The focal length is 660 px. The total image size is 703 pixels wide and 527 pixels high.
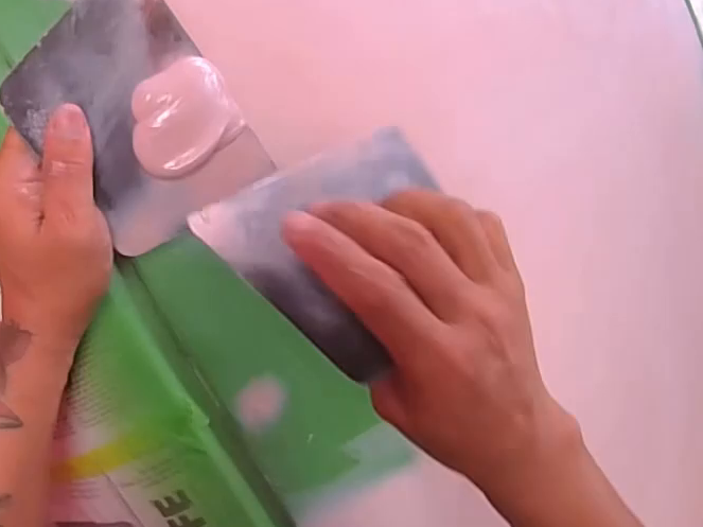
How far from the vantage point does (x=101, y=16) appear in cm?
27.3

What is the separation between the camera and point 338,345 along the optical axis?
0.254 m

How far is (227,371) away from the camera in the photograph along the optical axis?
1.310 feet

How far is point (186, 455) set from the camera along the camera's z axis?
389 millimetres

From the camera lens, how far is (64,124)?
274 mm

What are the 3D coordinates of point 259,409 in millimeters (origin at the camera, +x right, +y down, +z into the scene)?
(-57, 93, 410)

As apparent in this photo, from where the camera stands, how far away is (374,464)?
0.467 meters

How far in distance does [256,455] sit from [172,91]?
23.7 cm

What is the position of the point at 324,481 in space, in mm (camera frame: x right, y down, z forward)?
(-14, 151, 442)

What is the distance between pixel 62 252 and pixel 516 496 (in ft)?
0.786

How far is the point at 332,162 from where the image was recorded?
0.306 m

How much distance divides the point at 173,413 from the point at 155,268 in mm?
90

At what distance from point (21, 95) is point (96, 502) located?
278mm

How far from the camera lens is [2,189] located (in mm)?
264

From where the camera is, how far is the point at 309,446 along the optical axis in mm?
430

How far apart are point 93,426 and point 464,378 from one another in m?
0.238

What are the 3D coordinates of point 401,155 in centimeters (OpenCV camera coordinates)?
(2.6, -5.4, 33.0)
